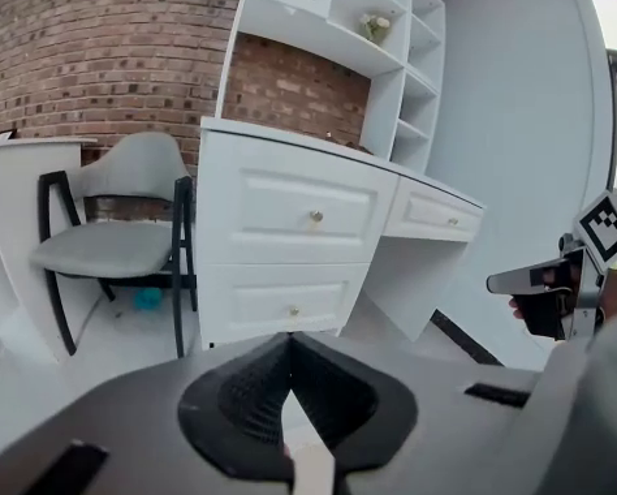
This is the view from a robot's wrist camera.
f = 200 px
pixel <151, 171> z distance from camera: 0.593m
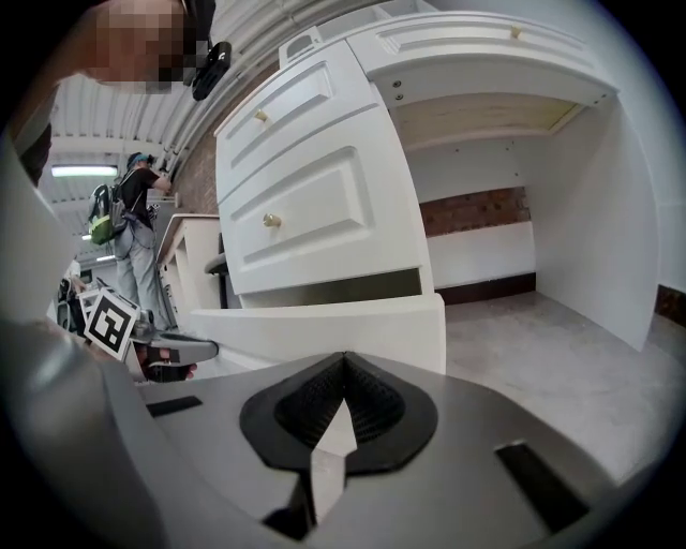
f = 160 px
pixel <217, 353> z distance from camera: 0.207m
